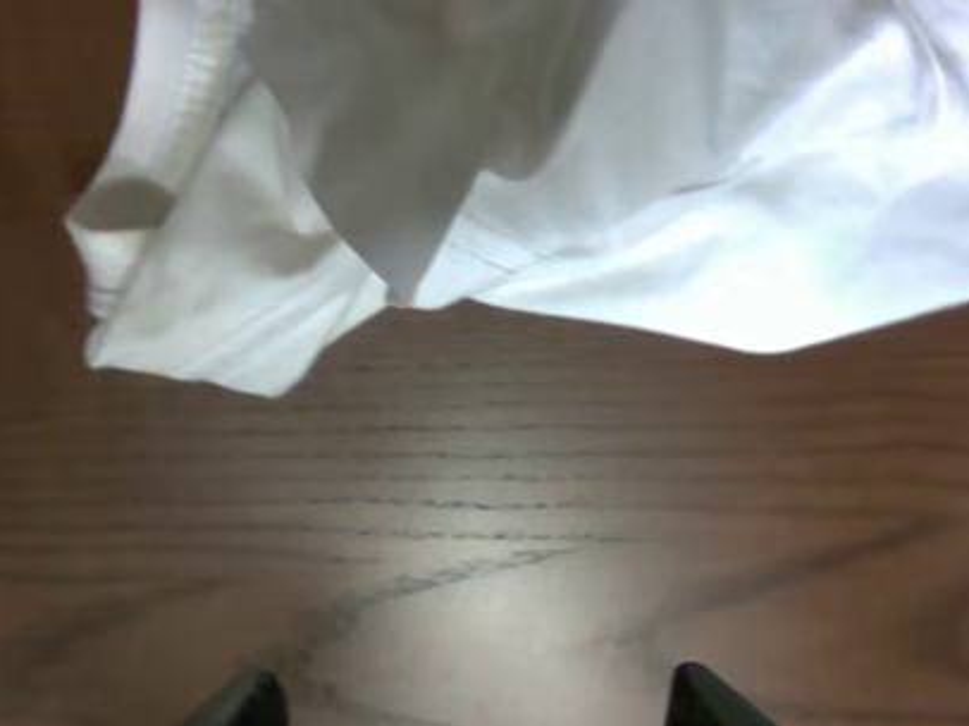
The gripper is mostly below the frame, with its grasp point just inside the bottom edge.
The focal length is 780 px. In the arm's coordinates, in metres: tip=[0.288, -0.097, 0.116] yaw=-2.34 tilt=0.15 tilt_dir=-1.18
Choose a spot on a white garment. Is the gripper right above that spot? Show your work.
White garment: pixel (767, 175)
Spot straight below the gripper: (426, 409)
Gap right in the picture ≈ 0.070 m
Gap up in the picture ≈ 0.063 m
Picture right, in the arm's axes = (cos(yaw), sin(yaw)) = (cos(-2.34), sin(-2.34)) = (-0.696, -0.718)
Picture up, in the arm's axes = (-sin(yaw), cos(yaw)) = (0.718, -0.696)
Move = gap right · picture right + gap up · picture up = 0.070 · (-0.696, -0.718) + 0.063 · (0.718, -0.696) = (-0.003, -0.094) m
New position = tip + move = (0.288, -0.097) + (-0.003, -0.094) = (0.285, -0.191) m
Length of the move = √((-0.003)² + (-0.094)²) = 0.094 m
Lined up (within 0.02 m)? 0.094 ≥ 0.02, so no
